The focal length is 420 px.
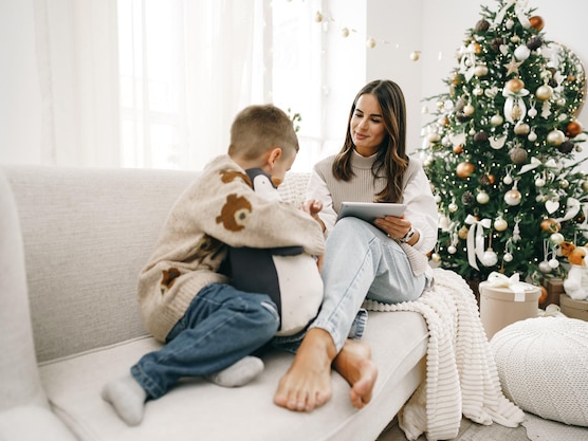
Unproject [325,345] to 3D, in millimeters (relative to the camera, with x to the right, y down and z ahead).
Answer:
(65, 263, 881)

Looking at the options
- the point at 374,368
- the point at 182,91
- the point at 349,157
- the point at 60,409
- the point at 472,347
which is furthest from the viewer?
the point at 182,91

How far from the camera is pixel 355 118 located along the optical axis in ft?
5.37

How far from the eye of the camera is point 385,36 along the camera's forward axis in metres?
3.56

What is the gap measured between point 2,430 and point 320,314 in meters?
0.61

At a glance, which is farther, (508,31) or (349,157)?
(508,31)

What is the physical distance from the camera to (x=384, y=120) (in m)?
1.60

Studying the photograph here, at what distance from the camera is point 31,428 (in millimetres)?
643

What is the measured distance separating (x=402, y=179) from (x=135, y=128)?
123cm

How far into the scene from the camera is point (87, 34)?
169 centimetres

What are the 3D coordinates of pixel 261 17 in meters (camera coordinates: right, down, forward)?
(-0.20, -1.28, 2.63)

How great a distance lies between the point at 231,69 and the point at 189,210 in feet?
5.05

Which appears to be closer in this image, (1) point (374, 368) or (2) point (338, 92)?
(1) point (374, 368)

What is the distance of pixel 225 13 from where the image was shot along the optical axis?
2197mm

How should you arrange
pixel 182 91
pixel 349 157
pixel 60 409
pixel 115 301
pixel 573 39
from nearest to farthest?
pixel 60 409 < pixel 115 301 < pixel 349 157 < pixel 182 91 < pixel 573 39

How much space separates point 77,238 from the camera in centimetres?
97

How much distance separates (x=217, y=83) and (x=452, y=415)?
1833 mm

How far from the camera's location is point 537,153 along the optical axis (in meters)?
2.39

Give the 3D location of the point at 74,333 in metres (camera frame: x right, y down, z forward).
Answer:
(-0.50, 0.26, 0.95)

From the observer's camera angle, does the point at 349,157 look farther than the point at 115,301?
Yes

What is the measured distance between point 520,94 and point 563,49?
1189 mm

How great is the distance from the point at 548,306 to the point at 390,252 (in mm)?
1691

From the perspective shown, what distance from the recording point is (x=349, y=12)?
11.4 ft
